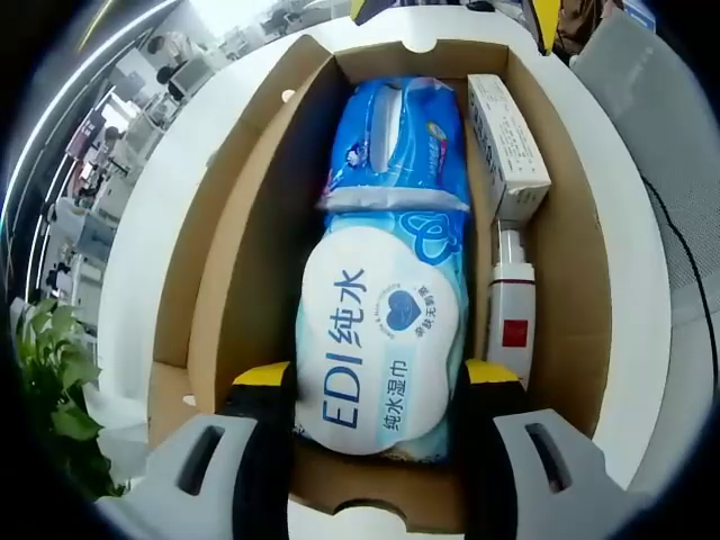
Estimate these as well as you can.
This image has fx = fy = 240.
depth from camera for the darker blue soft pack at (399, 141)
A) 13 centimetres
B) 28 centimetres
Answer: A
The cardboard shoe box at (231, 248): less than 5 centimetres from camera?
A) No
B) Yes
Answer: A
Along the optical axis, what's the offset from the spot at pixel (269, 390) to the red label at (514, 334)?
A) 3 centimetres
B) 2 centimetres
C) 6 centimetres
Answer: A
what depth is the long white carton at (506, 146) at
A) 5 centimetres
B) 11 centimetres
Answer: B
Please report how much more distance separates the camera from the spot at pixel (352, 100) than from the spot at pixel (549, 125).
A) 5 centimetres
B) 8 centimetres
Answer: B
Let me know the depth of the spot at pixel (191, 217).
A) 38 centimetres
B) 19 centimetres
C) 10 centimetres
Answer: B
